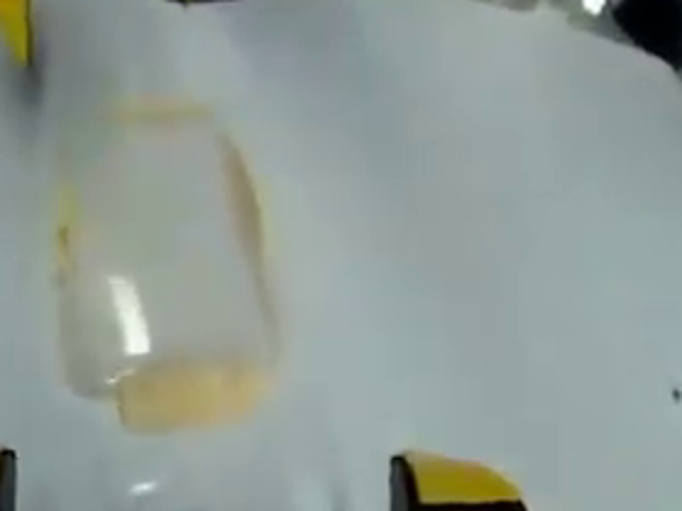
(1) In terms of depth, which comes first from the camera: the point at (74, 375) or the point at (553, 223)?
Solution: the point at (74, 375)
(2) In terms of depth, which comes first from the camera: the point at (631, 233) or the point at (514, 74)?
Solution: the point at (631, 233)
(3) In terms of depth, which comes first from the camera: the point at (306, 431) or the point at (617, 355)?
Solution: the point at (306, 431)
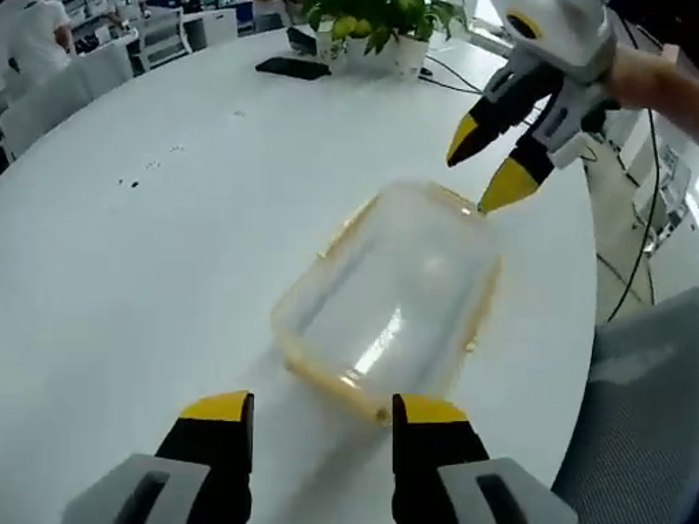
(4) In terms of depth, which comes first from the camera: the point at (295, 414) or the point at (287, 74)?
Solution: the point at (295, 414)
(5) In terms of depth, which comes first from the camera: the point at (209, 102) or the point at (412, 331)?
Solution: the point at (412, 331)
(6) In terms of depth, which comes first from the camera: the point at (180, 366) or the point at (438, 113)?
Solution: the point at (180, 366)
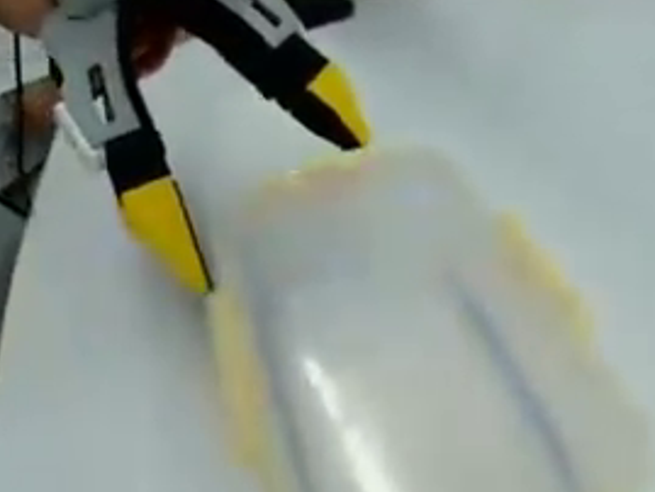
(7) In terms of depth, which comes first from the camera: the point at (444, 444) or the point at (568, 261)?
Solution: the point at (444, 444)
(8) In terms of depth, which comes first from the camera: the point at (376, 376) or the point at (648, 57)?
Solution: the point at (376, 376)
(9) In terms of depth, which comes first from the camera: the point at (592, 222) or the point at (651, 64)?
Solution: the point at (592, 222)
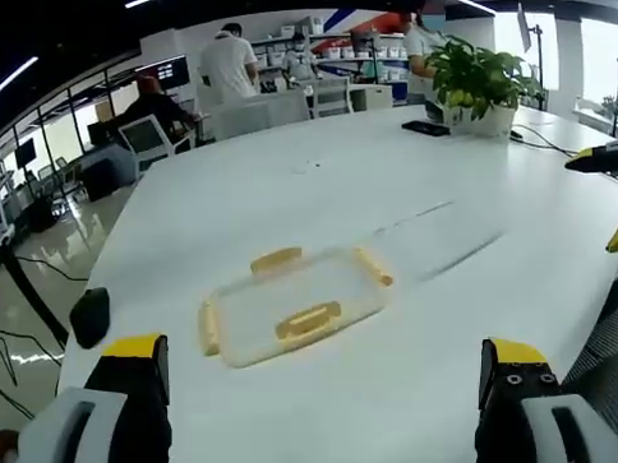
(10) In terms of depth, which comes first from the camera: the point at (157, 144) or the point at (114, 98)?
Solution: the point at (157, 144)
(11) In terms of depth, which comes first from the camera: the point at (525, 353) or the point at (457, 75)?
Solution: the point at (525, 353)
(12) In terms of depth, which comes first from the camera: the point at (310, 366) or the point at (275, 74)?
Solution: the point at (310, 366)
